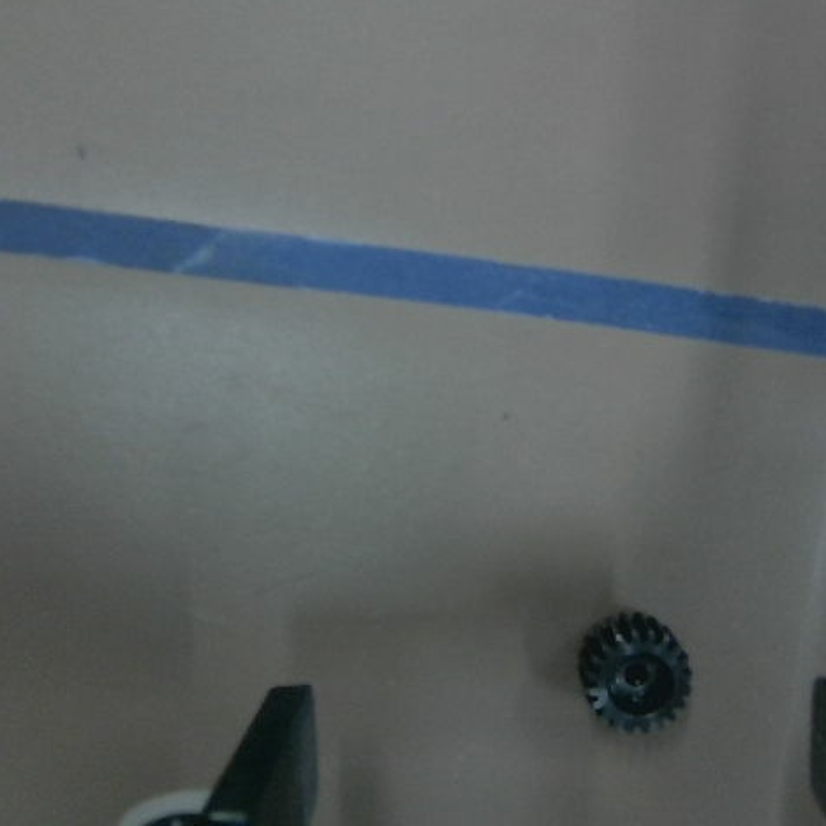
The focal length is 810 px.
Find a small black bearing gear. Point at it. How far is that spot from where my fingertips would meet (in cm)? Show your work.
Where the fingertips would meet: at (557, 698), depth ≈ 16.0 cm
Small black bearing gear: at (636, 675), depth ≈ 15.8 cm
Forward = object depth − fingertip depth = 15.8 − 16.0 = -0.2 cm
Right of the fingertips ≈ 1.5 cm
Down from the fingertips ≈ -0.5 cm
Straight-line distance = √(forward² + right² + down²) = √((-0.2)² + 1.5² + (-0.5)²) = 1.6 cm
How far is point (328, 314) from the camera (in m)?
0.149
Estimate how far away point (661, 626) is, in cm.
15.8
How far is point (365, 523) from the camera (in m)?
0.153
